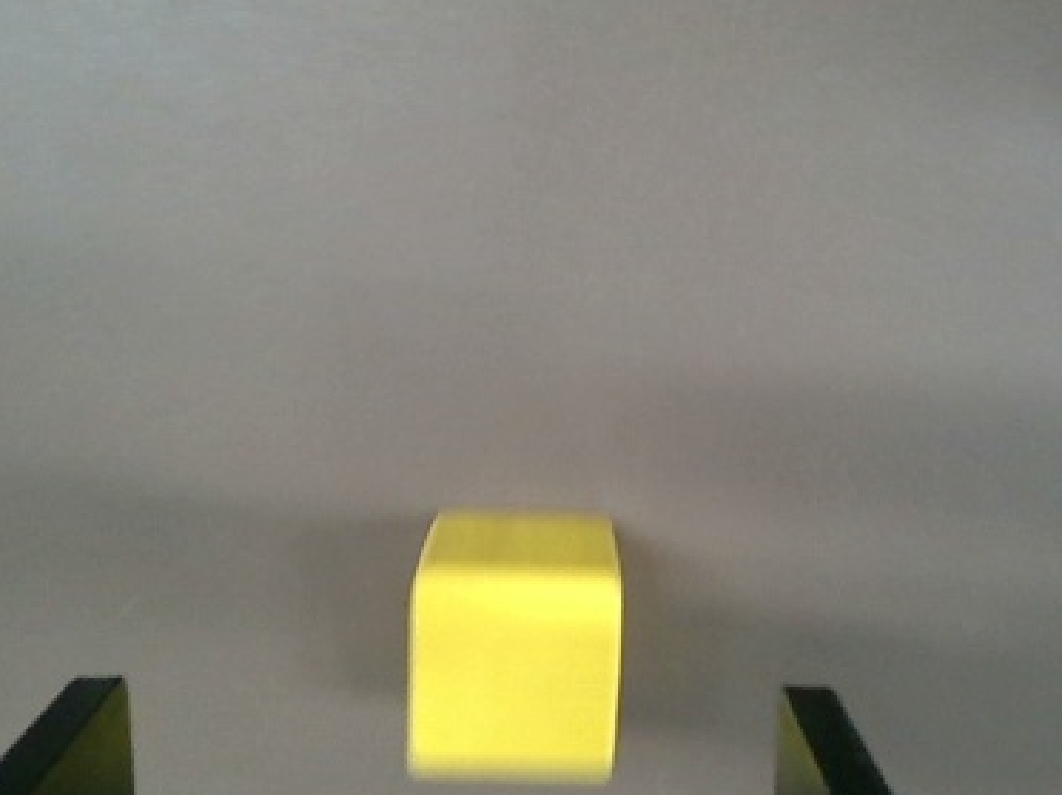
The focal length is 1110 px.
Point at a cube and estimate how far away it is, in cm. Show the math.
Pixel: (519, 645)
Opposite edges: (408, 646), (622, 646)
Size in the image = 622 - 408 = 214 px
Real size ≈ 4.9 cm
Distance = focal length · real size / size in the image = 1110 · 4.9 / 214 = 25.4 cm
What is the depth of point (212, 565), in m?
0.307
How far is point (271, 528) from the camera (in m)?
0.306
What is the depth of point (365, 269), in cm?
29.7
